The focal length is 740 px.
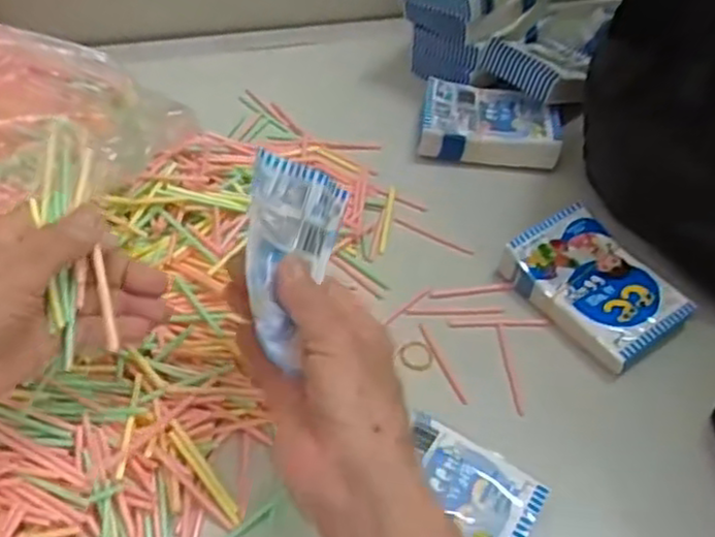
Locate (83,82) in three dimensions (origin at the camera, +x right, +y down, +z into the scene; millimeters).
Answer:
(-203, -138, 537)

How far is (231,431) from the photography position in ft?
1.41

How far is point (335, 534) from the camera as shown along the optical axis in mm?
303

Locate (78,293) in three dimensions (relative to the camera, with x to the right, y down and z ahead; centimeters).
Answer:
(-13.6, 1.2, 35.4)

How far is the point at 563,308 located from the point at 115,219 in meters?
0.30

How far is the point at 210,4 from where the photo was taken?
83.3cm

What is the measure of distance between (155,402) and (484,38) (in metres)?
0.38

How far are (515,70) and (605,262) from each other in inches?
7.58

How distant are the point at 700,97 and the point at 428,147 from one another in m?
0.21

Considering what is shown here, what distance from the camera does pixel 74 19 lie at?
789mm

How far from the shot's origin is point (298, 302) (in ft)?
1.14

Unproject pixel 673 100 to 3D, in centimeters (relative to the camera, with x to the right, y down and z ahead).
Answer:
(17.5, -9.3, 41.9)

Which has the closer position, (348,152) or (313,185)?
(313,185)

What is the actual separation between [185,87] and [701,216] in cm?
42.4

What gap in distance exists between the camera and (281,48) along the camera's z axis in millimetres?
690

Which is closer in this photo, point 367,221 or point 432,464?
point 432,464

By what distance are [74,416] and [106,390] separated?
23mm

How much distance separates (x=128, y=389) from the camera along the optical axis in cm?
42.0

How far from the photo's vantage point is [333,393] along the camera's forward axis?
313mm

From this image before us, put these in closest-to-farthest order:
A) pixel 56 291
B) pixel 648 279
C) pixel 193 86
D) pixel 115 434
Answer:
1. pixel 56 291
2. pixel 115 434
3. pixel 648 279
4. pixel 193 86

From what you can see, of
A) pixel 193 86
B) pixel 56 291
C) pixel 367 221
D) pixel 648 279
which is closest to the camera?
pixel 56 291

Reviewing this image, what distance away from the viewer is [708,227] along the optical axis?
0.45 metres

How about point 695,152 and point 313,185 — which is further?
point 695,152
